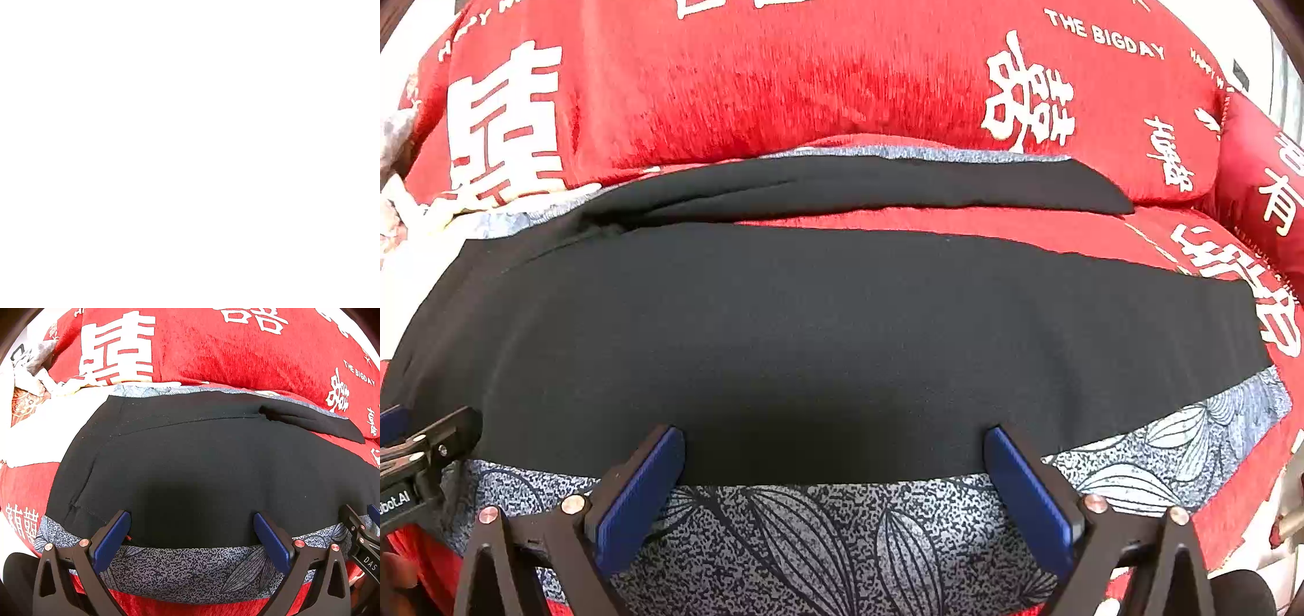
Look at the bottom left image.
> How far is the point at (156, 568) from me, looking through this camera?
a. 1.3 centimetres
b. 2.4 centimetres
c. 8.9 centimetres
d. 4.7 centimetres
c.
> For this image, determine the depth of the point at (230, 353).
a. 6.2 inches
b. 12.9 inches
b.
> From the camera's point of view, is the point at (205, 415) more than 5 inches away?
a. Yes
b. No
a.
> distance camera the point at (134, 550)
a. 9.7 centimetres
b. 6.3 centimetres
a.
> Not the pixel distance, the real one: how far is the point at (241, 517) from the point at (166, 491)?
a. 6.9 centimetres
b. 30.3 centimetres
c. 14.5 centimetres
a.
